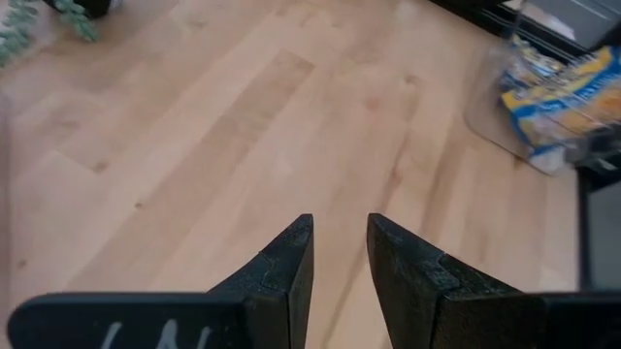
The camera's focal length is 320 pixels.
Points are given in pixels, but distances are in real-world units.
<question>How distant is the spot at pixel column 564, row 264 from the spot at pixel column 537, row 162? Tell me briefly.</question>
<answer>About 13.0 centimeters apart.</answer>
<question>How distant is the spot at pixel column 178, row 173 from the spot at pixel column 67, row 265? Tell me briefly.</question>
<answer>About 10.7 centimeters apart.</answer>
<question>How distant is the spot at pixel column 298, row 167 from the spot at pixel column 84, row 280? Tell me briefly.</question>
<answer>About 19.9 centimeters apart.</answer>
<question>Let me know whether the spot at pixel column 537, row 162 is farther from the camera than 20 centimeters. (yes/no)</question>
<answer>yes</answer>
<question>In this image, which is closer: the spot at pixel column 67, row 265 or the spot at pixel column 564, row 264? Use a full sentence.</question>
<answer>The closer one is the spot at pixel column 67, row 265.</answer>
<question>Work out which of the spot at pixel column 178, row 173 and the spot at pixel column 84, row 280 is closer to the camera. Tell me briefly.</question>
<answer>The spot at pixel column 84, row 280 sits closer.</answer>
<question>Taking 60 centimeters as the threshold, is the spot at pixel column 298, row 167 beyond it from the camera? (yes/no)</question>
<answer>no</answer>
